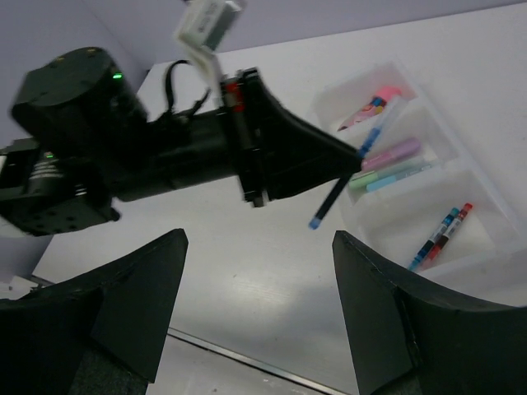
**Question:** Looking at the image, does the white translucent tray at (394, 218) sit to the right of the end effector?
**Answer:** yep

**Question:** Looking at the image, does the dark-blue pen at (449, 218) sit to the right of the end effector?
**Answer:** yep

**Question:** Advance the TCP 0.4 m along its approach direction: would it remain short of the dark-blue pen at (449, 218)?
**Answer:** nope

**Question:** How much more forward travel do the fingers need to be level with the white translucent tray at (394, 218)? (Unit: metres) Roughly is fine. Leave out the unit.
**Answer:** 0.19

